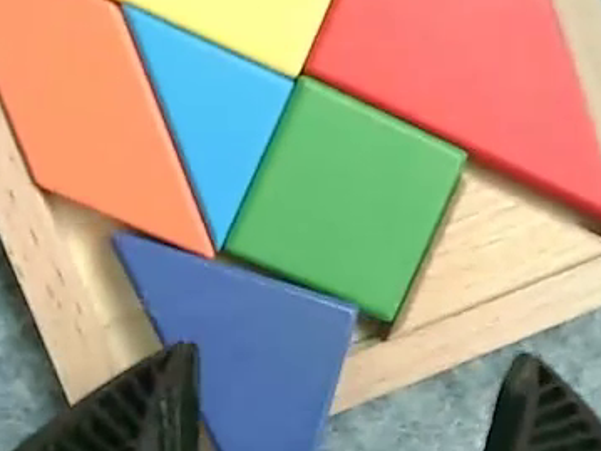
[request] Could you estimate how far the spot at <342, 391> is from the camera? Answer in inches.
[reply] It's 5.8 in away.
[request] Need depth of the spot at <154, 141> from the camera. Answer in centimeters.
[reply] It's 13.3 cm away.
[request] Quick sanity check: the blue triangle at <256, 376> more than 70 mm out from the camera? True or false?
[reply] true
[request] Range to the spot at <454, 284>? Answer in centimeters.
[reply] Somewhere near 14.7 cm.
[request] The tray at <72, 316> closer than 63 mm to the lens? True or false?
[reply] false
